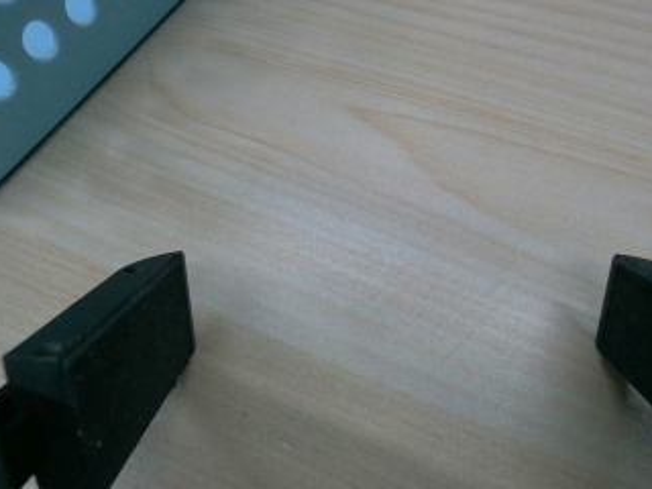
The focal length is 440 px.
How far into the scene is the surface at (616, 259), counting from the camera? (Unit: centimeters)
about 8 cm
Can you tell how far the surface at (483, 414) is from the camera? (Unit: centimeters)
about 9 cm
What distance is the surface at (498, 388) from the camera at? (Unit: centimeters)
about 9 cm
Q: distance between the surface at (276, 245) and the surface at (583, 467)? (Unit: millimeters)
about 83 mm
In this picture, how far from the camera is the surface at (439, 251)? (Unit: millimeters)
about 109 mm
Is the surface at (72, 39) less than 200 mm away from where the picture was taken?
yes
